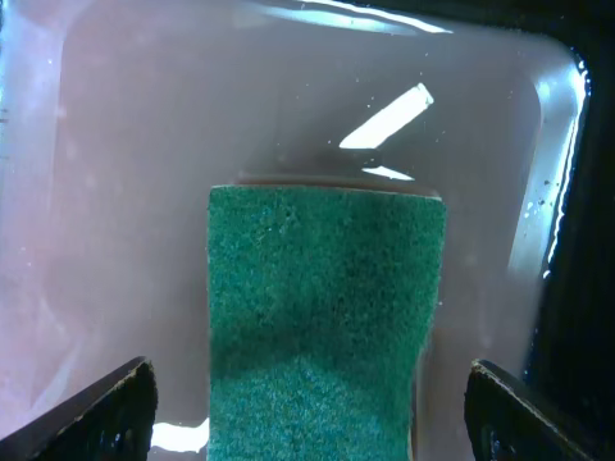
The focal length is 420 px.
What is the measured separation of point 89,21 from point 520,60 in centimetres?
12.3

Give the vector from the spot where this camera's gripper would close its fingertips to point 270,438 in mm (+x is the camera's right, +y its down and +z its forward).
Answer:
(-9, 17, 7)

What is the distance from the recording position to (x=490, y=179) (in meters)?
0.119

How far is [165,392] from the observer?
0.132 meters

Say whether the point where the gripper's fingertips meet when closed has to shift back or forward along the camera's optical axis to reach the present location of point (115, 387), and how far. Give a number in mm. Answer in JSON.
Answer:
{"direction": "back", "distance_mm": 18}

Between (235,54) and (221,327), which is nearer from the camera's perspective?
(221,327)

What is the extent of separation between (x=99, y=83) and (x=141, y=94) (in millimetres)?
13

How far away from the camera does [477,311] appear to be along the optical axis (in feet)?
0.406

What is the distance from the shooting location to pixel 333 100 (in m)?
0.119

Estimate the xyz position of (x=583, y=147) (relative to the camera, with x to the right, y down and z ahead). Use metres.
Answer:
(0.077, -0.023, 0.114)

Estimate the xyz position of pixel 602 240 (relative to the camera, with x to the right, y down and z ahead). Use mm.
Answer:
(76, 2, 105)

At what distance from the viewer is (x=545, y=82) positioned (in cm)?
11.5

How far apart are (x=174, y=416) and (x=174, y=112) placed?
95 mm

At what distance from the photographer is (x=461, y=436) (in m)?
0.128

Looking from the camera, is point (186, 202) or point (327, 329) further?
point (186, 202)

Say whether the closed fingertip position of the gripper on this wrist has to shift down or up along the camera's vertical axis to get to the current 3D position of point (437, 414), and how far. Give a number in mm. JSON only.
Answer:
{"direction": "down", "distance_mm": 22}

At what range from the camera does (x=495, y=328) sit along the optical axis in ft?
0.406

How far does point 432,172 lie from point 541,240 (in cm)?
3.8

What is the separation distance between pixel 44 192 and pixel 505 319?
14.4 cm

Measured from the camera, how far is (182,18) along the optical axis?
0.387ft

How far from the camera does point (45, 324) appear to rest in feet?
0.429

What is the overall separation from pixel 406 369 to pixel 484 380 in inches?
0.75

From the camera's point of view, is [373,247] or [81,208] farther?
[81,208]

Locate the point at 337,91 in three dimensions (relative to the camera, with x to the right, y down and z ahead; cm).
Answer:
(0.9, -4.0, 11.9)

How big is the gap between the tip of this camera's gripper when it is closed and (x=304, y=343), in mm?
8
